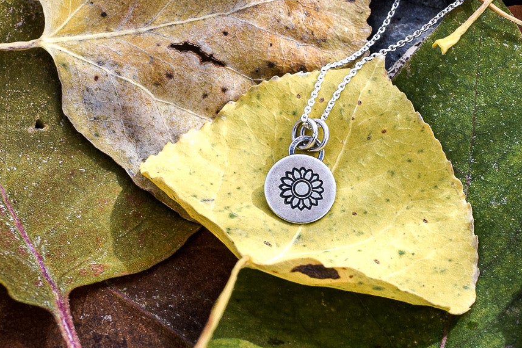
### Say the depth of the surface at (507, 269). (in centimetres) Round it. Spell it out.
Sixteen centimetres.

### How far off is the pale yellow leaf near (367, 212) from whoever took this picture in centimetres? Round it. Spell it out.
Sixteen centimetres.

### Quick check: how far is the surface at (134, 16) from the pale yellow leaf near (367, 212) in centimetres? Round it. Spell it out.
Five centimetres.

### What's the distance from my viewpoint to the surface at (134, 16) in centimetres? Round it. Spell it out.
Seventeen centimetres.

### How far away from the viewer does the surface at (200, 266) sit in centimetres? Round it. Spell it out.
Seventeen centimetres.

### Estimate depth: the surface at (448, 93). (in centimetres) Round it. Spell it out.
Seventeen centimetres.

